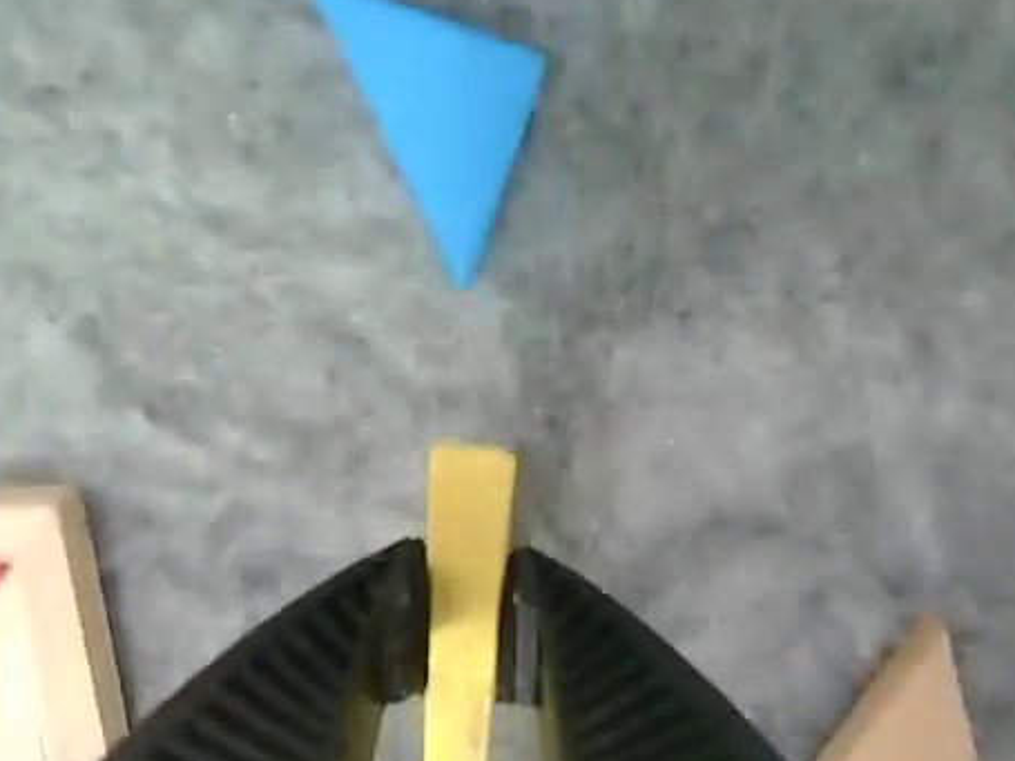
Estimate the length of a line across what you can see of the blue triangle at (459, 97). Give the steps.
True size ~ 2.5 cm
Edges: (384, 135), (542, 57)
Apparent size = sqrt((542 - 384)**2 + (135 - 57)**2) = 176 px
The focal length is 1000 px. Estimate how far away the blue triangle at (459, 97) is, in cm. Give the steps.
Distance from the camera = focal length * true size / apparent size = 1000 * 2.5 / 176 = 14.2 cm
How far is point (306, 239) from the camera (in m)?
0.157
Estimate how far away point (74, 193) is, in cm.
15.7
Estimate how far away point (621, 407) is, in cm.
16.4
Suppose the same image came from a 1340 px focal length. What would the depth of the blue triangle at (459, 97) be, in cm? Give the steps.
Distance from the camera = focal length * true size / apparent size = 1340 * 2.5 / 176 = 19.0 cm
